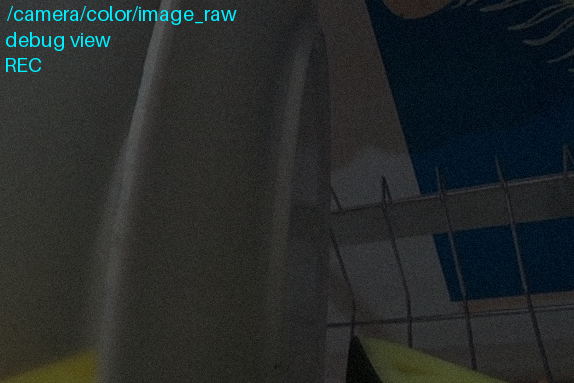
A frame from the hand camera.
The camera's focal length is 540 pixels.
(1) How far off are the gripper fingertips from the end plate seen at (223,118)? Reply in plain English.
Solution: The Euclidean distance from the gripper fingertips to the end plate seen at (223,118) is 4.5 cm.
